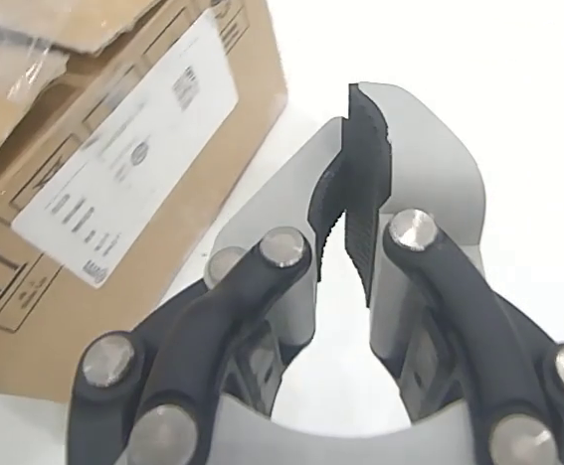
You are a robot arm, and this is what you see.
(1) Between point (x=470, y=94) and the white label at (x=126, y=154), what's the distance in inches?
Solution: 10.2
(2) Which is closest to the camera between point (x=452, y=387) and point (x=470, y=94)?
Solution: point (x=452, y=387)
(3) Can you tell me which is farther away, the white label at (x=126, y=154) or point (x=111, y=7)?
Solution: white label at (x=126, y=154)
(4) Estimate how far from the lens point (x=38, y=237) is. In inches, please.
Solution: 8.4
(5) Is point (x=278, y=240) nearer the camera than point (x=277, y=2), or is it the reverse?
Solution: point (x=278, y=240)
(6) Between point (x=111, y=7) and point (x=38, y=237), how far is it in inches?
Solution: 3.9
